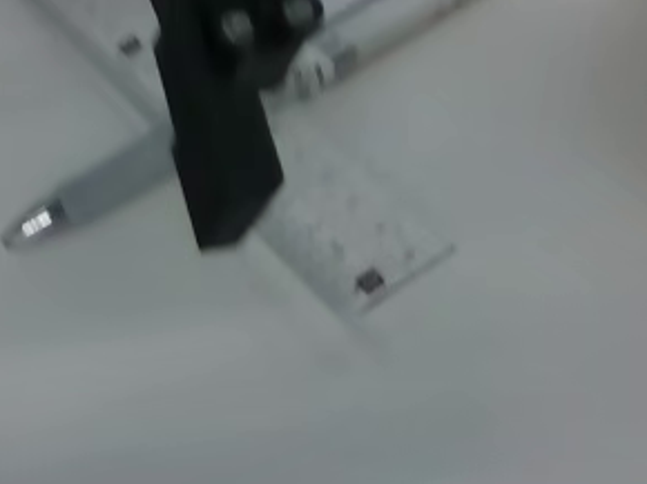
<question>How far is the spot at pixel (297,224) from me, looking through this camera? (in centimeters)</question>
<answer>30.9 centimeters</answer>
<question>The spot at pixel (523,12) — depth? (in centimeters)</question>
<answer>33.8 centimeters</answer>
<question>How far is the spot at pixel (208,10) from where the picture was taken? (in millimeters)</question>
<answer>182 millimeters</answer>
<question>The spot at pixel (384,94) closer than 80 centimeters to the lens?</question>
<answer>Yes</answer>
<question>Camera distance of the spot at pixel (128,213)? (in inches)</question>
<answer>12.4 inches</answer>
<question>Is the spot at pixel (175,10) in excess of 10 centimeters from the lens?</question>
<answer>Yes</answer>
